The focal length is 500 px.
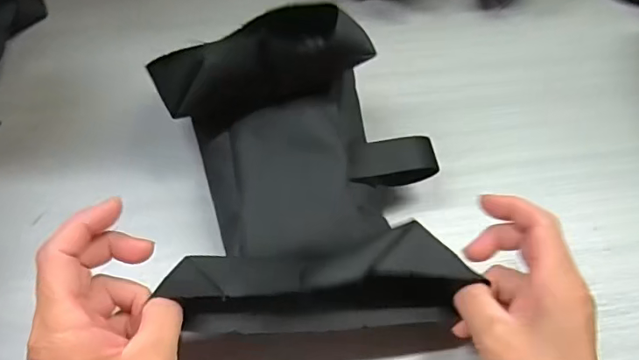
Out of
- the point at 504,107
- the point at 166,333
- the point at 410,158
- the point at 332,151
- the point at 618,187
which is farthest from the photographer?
the point at 504,107

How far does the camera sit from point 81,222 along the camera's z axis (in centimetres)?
26.1

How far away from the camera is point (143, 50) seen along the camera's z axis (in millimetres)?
465

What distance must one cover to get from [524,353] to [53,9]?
48.6 cm

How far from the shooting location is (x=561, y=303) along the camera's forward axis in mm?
272

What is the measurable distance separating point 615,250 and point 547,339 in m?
0.17

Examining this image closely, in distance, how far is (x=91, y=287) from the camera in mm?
282

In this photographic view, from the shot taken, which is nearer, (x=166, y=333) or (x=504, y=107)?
(x=166, y=333)

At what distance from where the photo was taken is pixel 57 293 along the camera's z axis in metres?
0.24

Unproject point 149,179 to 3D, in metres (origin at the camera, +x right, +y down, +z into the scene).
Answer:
(-0.132, -0.001, 0.386)

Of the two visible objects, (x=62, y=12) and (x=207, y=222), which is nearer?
(x=207, y=222)

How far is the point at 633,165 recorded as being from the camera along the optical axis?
1.421 feet

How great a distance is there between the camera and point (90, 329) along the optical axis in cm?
24.5

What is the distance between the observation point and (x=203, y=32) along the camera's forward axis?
487mm

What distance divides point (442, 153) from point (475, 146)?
0.03m

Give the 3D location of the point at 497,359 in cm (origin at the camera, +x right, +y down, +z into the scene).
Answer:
(9.8, 9.9, 27.6)

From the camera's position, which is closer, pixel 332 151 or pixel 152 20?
pixel 332 151

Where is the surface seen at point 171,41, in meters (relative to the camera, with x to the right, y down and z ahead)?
(-0.142, -0.132, 0.476)

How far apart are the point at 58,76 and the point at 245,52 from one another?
0.703 feet

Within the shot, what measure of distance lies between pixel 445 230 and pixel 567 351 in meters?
0.14

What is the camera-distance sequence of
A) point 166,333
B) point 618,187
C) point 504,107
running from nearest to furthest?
point 166,333, point 618,187, point 504,107

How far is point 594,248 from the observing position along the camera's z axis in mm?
397

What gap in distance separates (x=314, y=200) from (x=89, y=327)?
14.9cm
